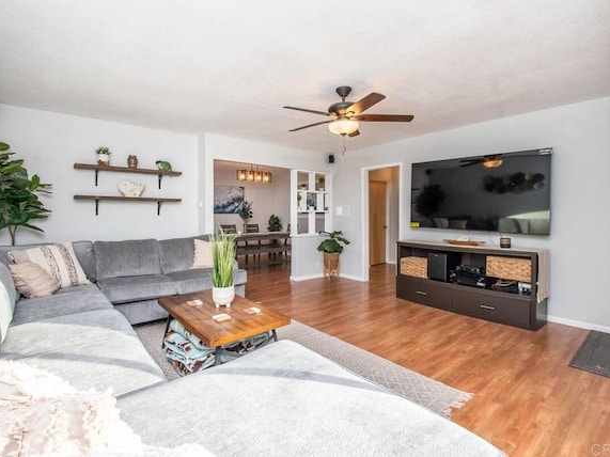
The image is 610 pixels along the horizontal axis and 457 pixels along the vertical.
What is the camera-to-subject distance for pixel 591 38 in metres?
2.13

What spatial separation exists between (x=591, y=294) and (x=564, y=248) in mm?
524

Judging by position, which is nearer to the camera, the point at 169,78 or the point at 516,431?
the point at 516,431

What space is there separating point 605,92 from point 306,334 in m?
3.75

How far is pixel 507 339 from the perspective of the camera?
3082 millimetres

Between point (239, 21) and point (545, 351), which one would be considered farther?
point (545, 351)

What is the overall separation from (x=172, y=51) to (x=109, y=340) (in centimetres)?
203

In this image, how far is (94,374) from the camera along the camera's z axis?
1501 mm

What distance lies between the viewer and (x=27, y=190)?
11.0 feet

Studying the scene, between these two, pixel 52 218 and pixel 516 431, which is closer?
pixel 516 431

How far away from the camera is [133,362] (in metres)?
1.64

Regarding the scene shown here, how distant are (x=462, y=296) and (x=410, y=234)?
139 cm

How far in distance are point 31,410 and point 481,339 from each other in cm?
339

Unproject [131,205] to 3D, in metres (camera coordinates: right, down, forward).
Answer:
(-2.40, -0.32, 4.41)

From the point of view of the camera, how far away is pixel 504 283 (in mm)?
3654

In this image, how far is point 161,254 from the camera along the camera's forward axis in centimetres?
407

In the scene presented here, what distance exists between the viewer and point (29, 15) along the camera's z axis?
6.31ft

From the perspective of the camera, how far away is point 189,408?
106cm

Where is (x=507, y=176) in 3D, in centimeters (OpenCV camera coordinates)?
(237, -61, 373)

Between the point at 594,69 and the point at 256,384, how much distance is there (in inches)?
137

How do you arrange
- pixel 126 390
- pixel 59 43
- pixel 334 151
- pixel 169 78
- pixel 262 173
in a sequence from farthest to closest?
pixel 262 173
pixel 334 151
pixel 169 78
pixel 59 43
pixel 126 390

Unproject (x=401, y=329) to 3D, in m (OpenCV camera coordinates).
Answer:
(1.00, 1.05, 3.34)

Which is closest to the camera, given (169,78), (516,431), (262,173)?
(516,431)
